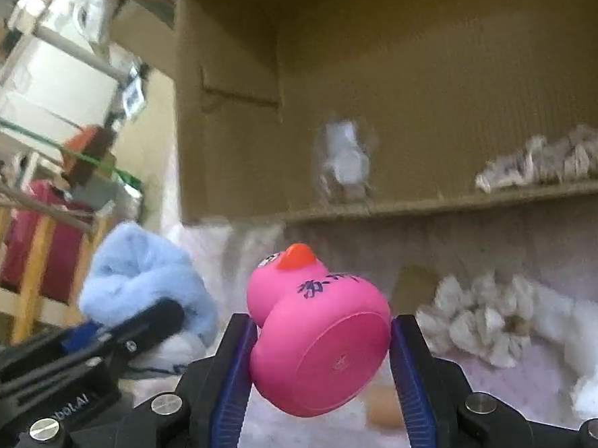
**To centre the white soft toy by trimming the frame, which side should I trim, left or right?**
left

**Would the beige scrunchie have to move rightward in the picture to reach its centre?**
no

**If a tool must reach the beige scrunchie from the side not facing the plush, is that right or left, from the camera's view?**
right

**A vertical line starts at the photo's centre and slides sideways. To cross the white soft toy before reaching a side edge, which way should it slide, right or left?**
right

